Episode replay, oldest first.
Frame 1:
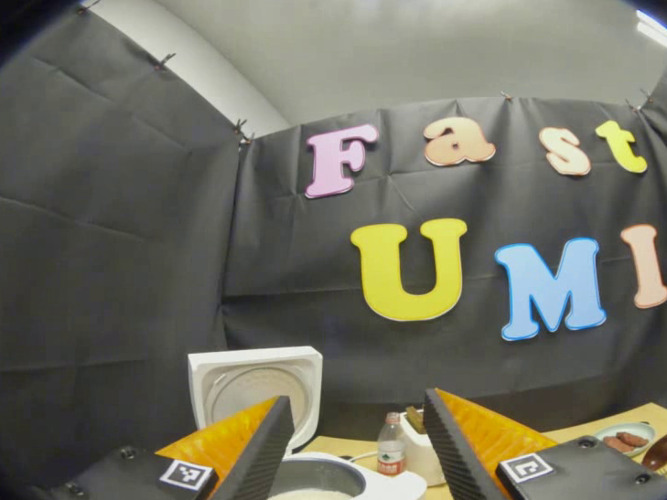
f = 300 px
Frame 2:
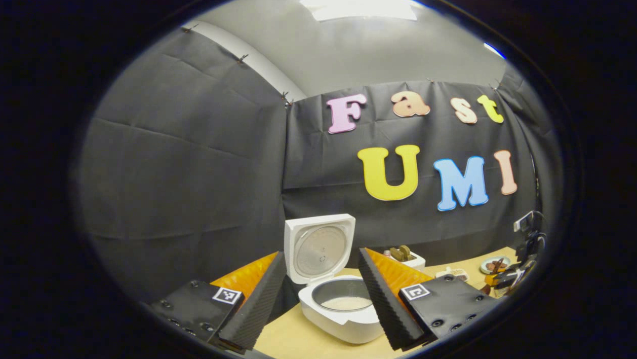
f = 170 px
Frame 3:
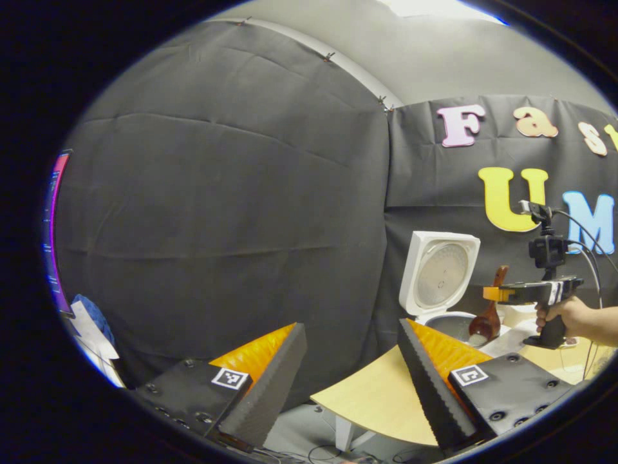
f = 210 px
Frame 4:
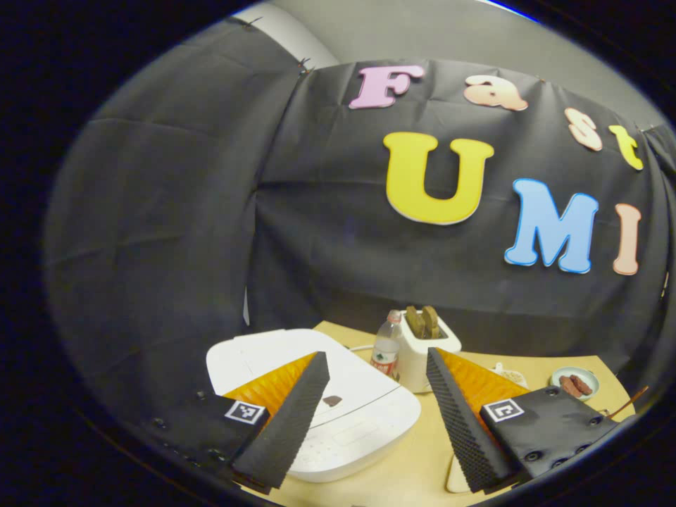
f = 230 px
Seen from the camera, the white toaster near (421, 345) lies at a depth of 413 mm.
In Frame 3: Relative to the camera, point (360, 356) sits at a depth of 1008 mm.
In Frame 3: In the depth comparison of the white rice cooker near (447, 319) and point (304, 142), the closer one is the white rice cooker near (447, 319).
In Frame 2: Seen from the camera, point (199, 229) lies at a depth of 495 mm.
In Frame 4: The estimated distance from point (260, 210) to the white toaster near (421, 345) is 779 mm.
